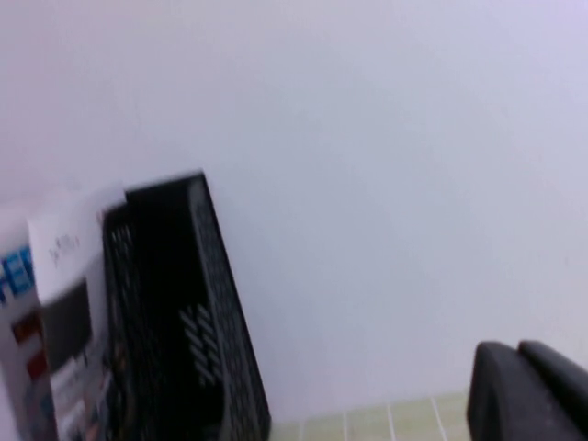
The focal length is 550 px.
> how far away is the spot at pixel (466, 169) from the camera in this shot
Give it in m. Digits only.
0.532
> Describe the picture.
A tilted black box-like object stands beside some white packaging on the left, in front of a plain pale wall, with a light tan surface below and a dark gripper part at the lower right.
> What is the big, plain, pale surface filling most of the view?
It looks like a blank wall or panel.
> Guess how far the spot @ (185, 313) is from the lens. Give it in m. Digits only.
0.581
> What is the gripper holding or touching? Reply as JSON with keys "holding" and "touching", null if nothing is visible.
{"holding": null, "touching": null}
